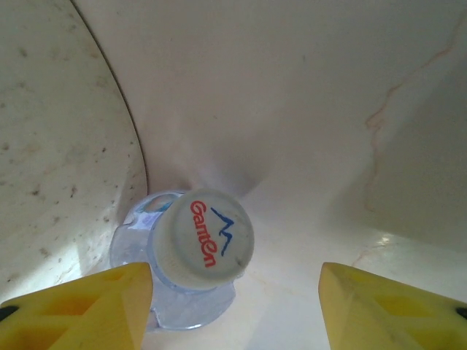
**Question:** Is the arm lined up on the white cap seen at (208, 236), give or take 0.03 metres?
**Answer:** Yes

